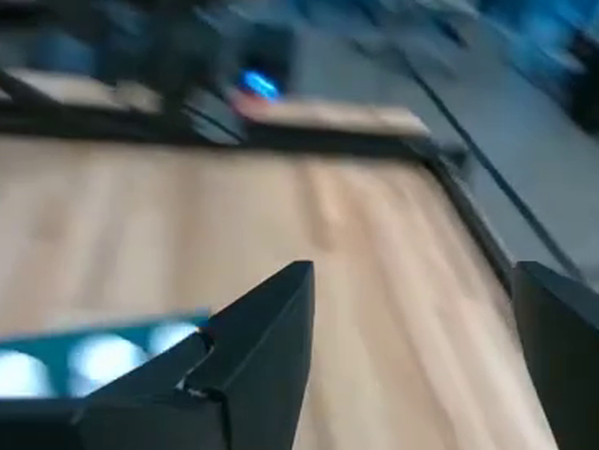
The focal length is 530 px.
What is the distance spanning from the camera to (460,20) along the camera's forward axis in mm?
4348

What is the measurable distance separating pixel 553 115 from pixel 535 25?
3.929 ft

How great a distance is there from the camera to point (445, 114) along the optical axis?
320.3 cm

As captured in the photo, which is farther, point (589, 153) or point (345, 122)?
point (589, 153)

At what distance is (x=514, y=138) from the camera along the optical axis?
303.5cm

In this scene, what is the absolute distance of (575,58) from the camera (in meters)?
3.981

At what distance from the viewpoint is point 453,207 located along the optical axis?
2.318 feet

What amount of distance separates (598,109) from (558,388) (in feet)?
12.173

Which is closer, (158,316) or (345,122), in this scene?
(158,316)

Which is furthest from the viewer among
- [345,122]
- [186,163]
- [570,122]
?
[570,122]

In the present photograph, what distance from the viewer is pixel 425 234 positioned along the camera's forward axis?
0.650 m

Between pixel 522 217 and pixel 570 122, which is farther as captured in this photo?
pixel 570 122

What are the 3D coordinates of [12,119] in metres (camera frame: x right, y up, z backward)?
(-0.344, 0.130, -0.694)

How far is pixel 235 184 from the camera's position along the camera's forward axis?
2.229 ft

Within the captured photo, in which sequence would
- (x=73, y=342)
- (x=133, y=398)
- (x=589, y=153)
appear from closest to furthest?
(x=133, y=398) → (x=73, y=342) → (x=589, y=153)

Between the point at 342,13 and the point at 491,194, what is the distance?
2.621 metres

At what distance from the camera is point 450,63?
3.991m

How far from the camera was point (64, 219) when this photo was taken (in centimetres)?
58.6

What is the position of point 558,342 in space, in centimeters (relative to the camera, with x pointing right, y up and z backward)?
(4.3, -2.0, -8.5)

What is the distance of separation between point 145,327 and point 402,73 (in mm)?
3521

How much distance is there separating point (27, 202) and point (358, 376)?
15.29 inches

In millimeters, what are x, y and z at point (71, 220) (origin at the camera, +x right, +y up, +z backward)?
(-230, 5, -585)

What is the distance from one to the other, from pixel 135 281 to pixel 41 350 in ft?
0.495
